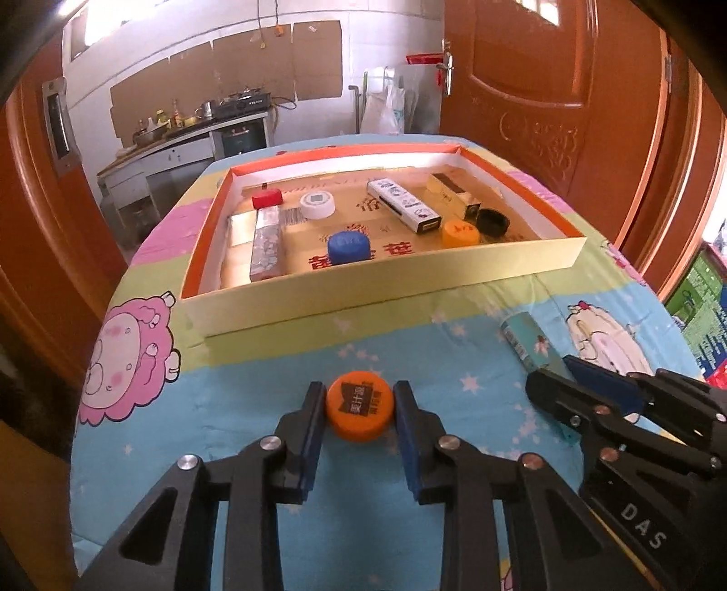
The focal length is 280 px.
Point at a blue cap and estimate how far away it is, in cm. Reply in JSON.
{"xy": [346, 247], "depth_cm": 18.1}
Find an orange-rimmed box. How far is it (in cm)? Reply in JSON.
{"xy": [216, 308], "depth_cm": 13.6}
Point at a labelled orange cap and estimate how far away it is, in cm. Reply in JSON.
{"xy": [359, 401], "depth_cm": 11.2}
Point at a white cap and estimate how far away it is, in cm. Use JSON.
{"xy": [316, 204], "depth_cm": 21.4}
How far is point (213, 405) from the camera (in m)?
0.12
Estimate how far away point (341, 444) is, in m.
0.11
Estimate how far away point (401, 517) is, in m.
0.09
